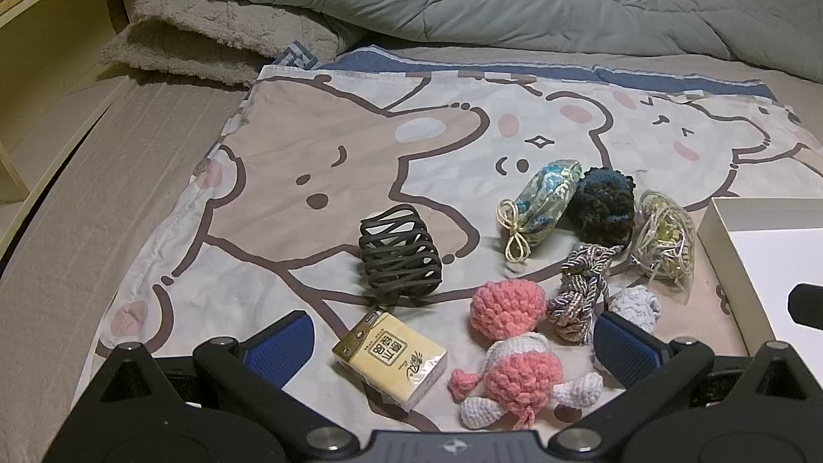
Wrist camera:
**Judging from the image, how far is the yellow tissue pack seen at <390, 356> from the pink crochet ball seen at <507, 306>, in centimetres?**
Estimated: 9.7 centimetres.

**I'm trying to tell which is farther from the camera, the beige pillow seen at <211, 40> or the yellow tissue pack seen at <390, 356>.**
The farther one is the beige pillow.

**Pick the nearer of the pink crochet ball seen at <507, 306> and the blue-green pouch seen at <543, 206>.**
That's the pink crochet ball.

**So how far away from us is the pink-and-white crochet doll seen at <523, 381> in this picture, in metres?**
The depth is 0.270 metres.

